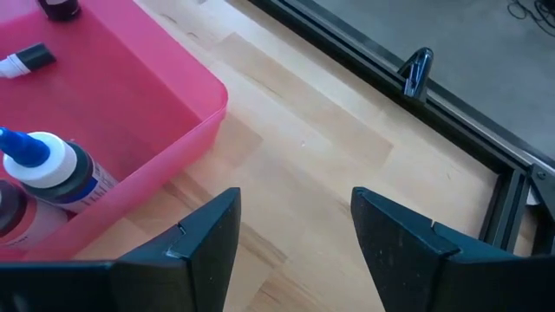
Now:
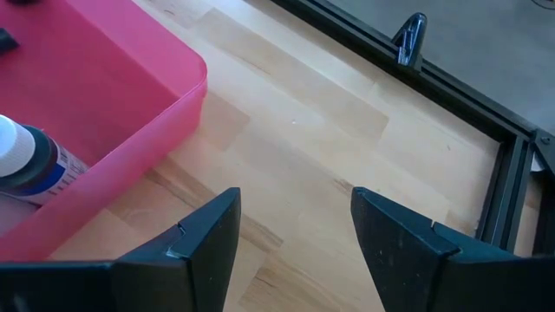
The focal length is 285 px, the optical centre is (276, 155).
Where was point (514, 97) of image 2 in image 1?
[520, 123]
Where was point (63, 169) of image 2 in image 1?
[96, 181]
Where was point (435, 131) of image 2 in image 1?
[436, 160]
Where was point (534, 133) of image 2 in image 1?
[531, 167]
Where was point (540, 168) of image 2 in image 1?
[535, 202]
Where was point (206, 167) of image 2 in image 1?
[219, 183]
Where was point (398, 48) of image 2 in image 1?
[405, 80]
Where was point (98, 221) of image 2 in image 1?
[117, 228]
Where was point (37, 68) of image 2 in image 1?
[71, 82]
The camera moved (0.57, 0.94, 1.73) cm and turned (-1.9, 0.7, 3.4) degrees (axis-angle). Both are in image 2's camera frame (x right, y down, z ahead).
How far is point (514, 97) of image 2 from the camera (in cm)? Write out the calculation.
Same point in image 1: (520, 123)
Lens distortion: small
Without the rotation = (520, 123) rotated by (1.9, -0.7, -3.4) degrees = (513, 100)
Parallax in y = 100 − 97 = 3 px, too small to triangulate
Depth ≈ 147.4 cm
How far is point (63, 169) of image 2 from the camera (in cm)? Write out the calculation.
Same point in image 1: (96, 181)
Lens distortion: small
Without the rotation = (96, 181) rotated by (1.9, -0.7, -3.4) degrees = (93, 182)
Parallax in x = 93 − 63 = 30 px
Pixels from centre = 93 − 276 = -183 px
Depth = (focal length × move right − pixels from centre × move ahead) / parallax = (285 × 0.57 − (-183) × 1.73) / 30 = (162.45 − (-316.59)) / 30 = 479.04 / 30 = 16.0 cm
